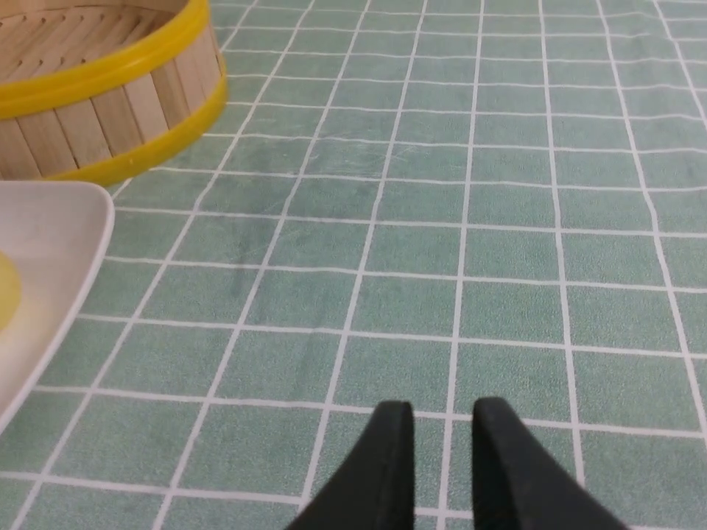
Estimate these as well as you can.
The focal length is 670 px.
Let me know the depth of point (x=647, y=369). 0.263 m
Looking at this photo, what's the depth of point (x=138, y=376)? 0.286 m
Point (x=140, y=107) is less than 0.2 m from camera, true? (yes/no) no
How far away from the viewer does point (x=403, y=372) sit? 0.275 m
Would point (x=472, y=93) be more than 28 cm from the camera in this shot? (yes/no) yes
